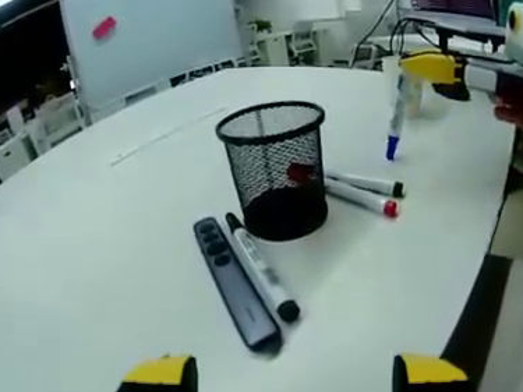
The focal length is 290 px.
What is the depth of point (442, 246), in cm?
22.5
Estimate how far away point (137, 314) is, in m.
0.21
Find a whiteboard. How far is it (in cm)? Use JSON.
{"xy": [173, 13], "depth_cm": 108.5}
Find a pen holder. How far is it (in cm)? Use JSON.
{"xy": [272, 138], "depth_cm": 19.6}
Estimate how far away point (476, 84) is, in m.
0.22
